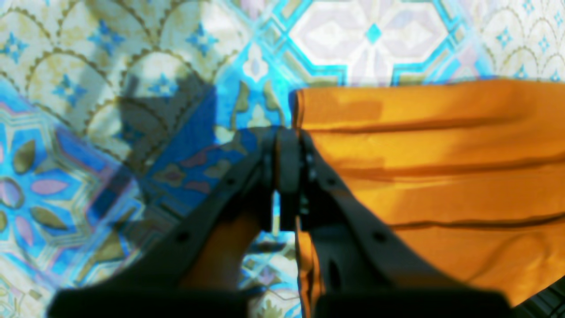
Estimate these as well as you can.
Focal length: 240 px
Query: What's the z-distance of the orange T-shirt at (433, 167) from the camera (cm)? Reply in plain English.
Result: 14.7 centimetres, roughly.
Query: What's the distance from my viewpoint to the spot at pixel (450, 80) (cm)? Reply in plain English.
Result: I'd say 13.5 centimetres.
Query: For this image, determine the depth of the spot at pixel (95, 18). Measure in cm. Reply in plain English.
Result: Roughly 9.7 centimetres from the viewpoint.
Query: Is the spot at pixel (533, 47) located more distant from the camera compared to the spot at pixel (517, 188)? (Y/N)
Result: N
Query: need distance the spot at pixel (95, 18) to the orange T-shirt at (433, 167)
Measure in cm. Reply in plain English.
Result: Looks like 18.7 centimetres.
